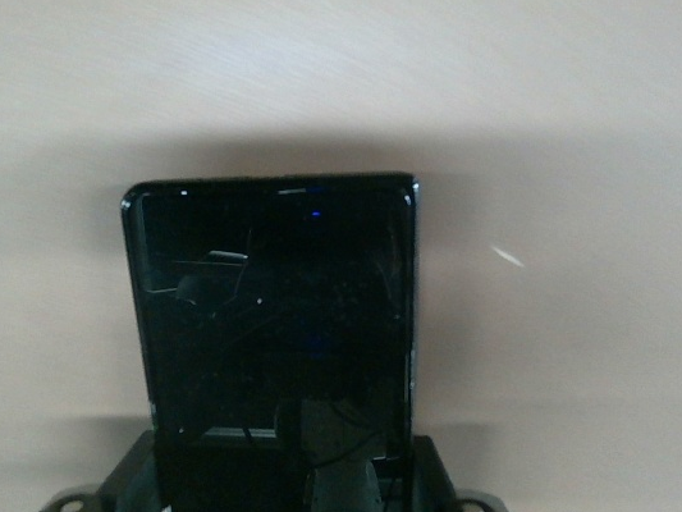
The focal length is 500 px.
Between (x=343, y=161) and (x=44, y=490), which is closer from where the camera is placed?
(x=343, y=161)

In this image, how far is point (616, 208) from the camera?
0.137m

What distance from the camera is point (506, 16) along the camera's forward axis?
12.5 centimetres

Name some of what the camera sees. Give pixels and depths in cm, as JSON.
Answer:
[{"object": "phone", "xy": [277, 311], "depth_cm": 11.7}]

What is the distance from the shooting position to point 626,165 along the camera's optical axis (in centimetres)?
13.4

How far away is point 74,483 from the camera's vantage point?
0.155 metres

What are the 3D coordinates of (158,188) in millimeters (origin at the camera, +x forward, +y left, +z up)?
(111, 41, 15)

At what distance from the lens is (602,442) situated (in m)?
0.154

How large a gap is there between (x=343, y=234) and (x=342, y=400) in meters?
0.042

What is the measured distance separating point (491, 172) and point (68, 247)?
118 millimetres

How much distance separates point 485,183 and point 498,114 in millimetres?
18

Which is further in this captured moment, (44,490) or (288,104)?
(44,490)

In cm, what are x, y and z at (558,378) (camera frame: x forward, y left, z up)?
(14.8, -6.5, -3.7)

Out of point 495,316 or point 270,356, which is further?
point 495,316

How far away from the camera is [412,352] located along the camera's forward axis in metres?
0.121

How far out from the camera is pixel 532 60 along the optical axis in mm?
127

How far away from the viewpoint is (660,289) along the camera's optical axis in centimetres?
14.2

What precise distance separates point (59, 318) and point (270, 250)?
0.245 feet
